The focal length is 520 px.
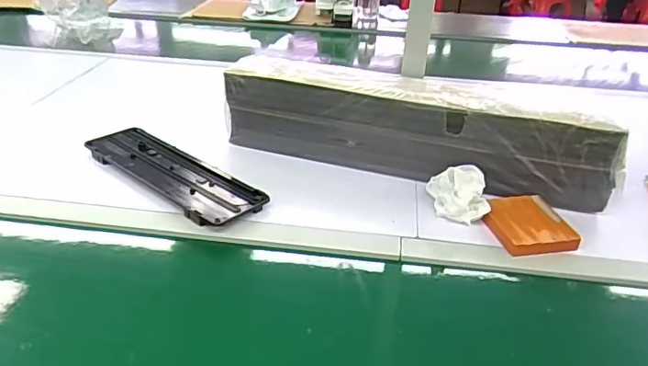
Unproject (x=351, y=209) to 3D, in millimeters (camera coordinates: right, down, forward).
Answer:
(40, 38, 762)

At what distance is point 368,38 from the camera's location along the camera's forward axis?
70.82 inches

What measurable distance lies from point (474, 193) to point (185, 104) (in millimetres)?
636

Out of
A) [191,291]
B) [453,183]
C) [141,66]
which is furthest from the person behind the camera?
[141,66]

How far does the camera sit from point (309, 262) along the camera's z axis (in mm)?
678

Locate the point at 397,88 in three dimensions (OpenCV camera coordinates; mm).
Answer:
(114, -145, 806)

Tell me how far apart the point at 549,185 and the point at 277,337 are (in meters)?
0.46

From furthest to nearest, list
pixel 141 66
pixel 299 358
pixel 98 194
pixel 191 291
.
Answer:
1. pixel 141 66
2. pixel 98 194
3. pixel 191 291
4. pixel 299 358

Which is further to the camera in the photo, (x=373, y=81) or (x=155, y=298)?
(x=373, y=81)

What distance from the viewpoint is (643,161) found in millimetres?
919

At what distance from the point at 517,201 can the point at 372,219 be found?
215 millimetres

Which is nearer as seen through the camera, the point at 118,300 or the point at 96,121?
the point at 118,300

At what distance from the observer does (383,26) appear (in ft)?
5.80

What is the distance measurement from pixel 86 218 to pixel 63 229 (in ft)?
0.11

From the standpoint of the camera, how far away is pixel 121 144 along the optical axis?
88.7cm

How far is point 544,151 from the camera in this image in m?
0.76

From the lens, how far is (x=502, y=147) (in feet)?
2.56

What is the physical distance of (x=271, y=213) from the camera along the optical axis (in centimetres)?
74.2

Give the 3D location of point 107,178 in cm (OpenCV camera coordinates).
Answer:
(-33.5, -0.6, 80.9)

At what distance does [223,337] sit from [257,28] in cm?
136.1

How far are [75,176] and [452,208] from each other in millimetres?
573

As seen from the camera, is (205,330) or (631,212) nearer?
(205,330)

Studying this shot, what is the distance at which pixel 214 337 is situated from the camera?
57.0cm
